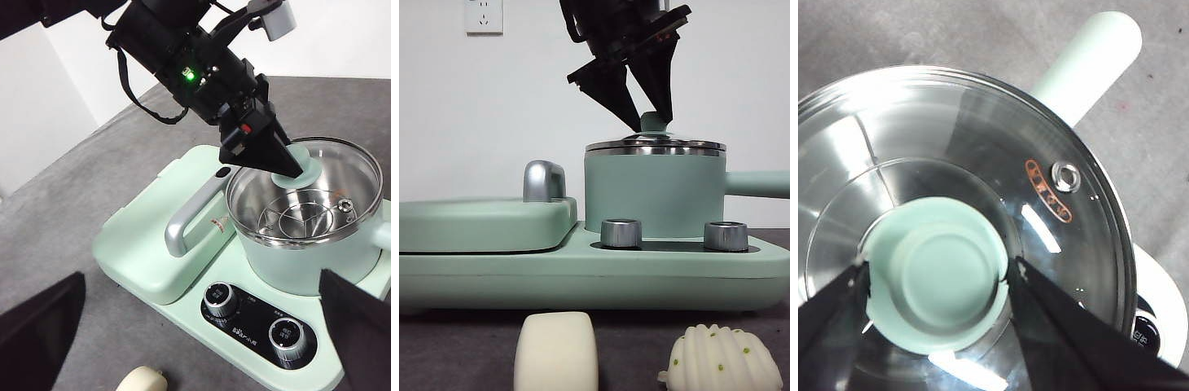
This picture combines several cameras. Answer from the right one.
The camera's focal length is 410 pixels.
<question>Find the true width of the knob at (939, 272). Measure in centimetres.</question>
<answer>About 3.8 centimetres, judging by the image.</answer>
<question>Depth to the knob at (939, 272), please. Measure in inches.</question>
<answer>Roughly 4.1 inches from the viewpoint.</answer>
